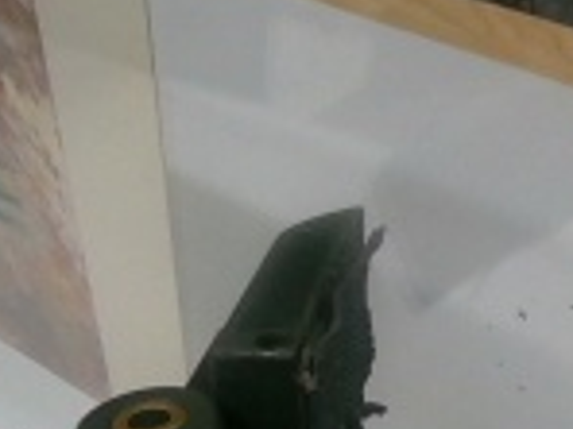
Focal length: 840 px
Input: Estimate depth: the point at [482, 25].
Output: 73 millimeters.
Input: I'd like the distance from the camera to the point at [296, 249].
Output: 90 millimeters.
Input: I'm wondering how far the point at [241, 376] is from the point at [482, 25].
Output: 37 millimeters.
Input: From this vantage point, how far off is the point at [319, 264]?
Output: 86 millimeters.
